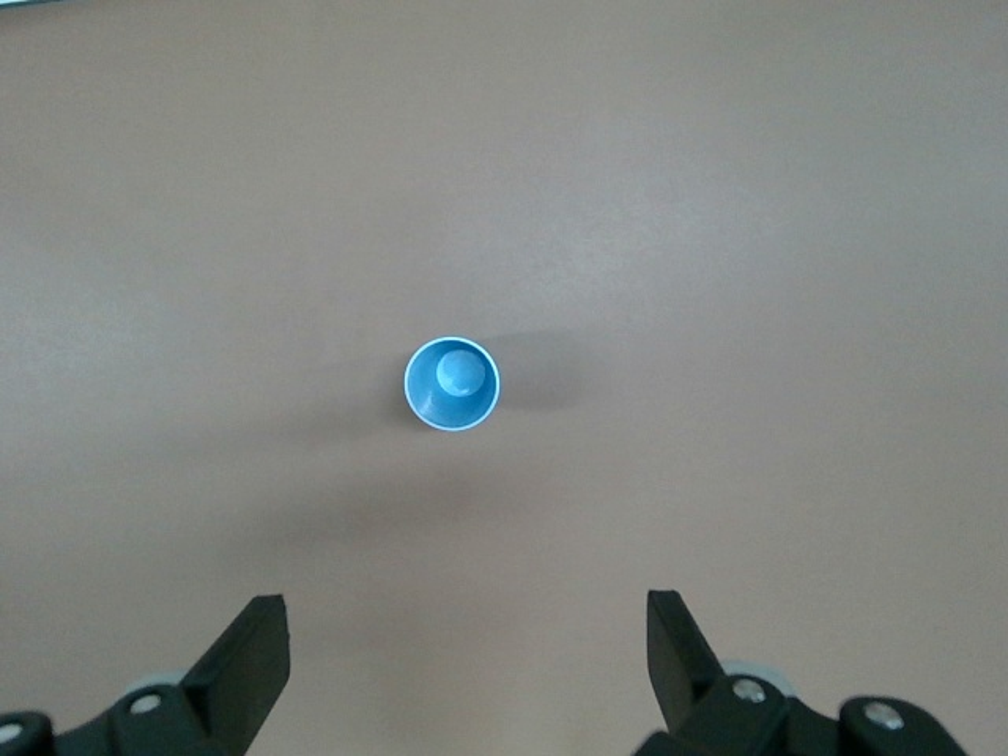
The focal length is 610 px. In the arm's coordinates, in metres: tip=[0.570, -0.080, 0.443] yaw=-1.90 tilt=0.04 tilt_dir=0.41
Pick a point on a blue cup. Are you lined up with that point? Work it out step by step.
Blue cup: pixel (452, 378)
Spot straight below the gripper: (504, 400)
Error right in the image ≈ -0.050 m
Error up in the image ≈ 0.022 m
Image right, in the arm's axes = (cos(yaw), sin(yaw)) = (cos(-1.90), sin(-1.90)) = (-0.323, -0.946)
Image up, in the arm's axes = (-sin(yaw), cos(yaw)) = (0.946, -0.323)
Move = error right × image right + error up × image up = -0.050 × (-0.323, -0.946) + 0.022 × (0.946, -0.323) = (0.037, 0.040) m
Target = tip + move = (0.570, -0.080) + (0.037, 0.040) = (0.607, -0.040) m
Distance to move = √(0.037² + 0.040²) = 0.054 m
Lined up (within 0.02 m)? 0.054 ≥ 0.02, so no
